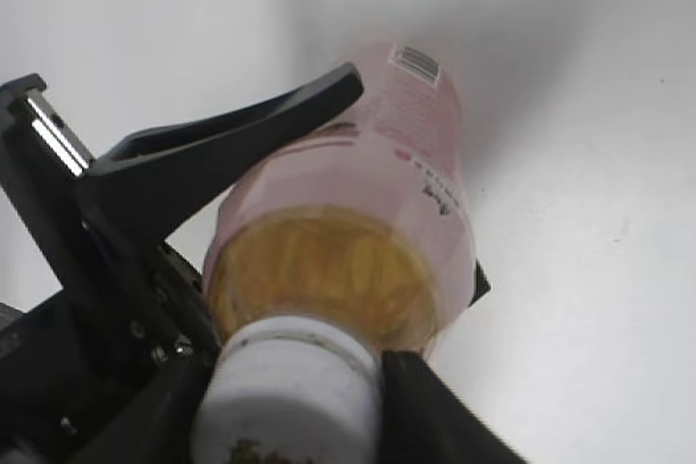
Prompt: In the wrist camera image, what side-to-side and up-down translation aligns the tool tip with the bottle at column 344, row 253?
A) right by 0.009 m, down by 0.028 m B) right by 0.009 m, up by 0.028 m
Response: B

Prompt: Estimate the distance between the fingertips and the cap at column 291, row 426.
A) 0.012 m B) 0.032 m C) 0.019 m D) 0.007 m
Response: B

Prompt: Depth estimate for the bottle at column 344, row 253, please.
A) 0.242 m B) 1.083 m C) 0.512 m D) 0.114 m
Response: D

